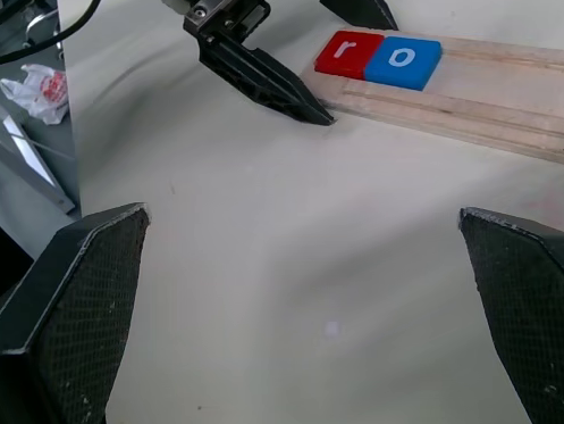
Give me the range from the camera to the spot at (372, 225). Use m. The camera is 0.188 metres from the spot at (372, 225).
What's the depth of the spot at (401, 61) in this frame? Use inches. It's about 8.9 inches away.
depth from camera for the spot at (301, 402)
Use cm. The camera is 15.9 centimetres from the spot at (301, 402).
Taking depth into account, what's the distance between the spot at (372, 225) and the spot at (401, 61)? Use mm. About 94 millimetres.
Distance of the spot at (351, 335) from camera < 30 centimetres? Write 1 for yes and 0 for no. 1
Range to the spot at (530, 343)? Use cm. It's roughly 7.7 centimetres from the lens.
